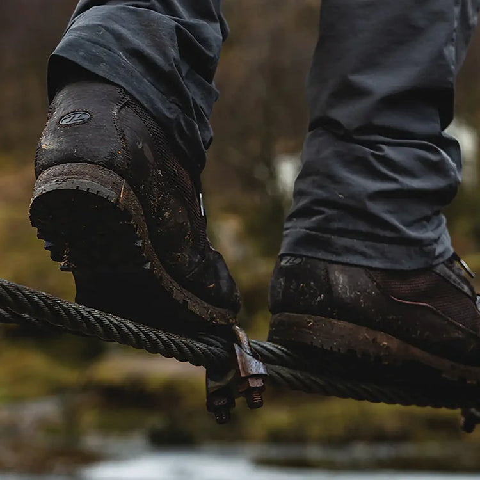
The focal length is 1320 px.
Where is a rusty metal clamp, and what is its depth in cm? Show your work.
Pixel: (237, 380)
Edges: (217, 422), (247, 336)
Apparent span = √((247 − 217)² + (422 − 336)²) = 91 px
Real span ≈ 8.4 cm
Distance = focal length × real span / apparent span = 1320 × 8.4 / 91 = 121.8 cm
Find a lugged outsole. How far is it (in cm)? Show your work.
Pixel: (111, 248)
Edges: (41, 175), (195, 328)
Apparent span = √((195 − 41)² + (328 − 175)²) = 217 px
Real span ≈ 17.9 cm
Distance = focal length × real span / apparent span = 1320 × 17.9 / 217 = 108.9 cm
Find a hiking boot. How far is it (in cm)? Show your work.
Pixel: (126, 214)
Edges: (59, 93), (197, 329)
Apparent span = √((197 − 59)² + (329 − 93)²) = 273 px
Real span ≈ 22.8 cm
Distance = focal length × real span / apparent span = 1320 × 22.8 / 273 = 110.2 cm
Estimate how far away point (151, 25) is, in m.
1.150
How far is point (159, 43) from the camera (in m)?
1.147
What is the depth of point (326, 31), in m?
1.333
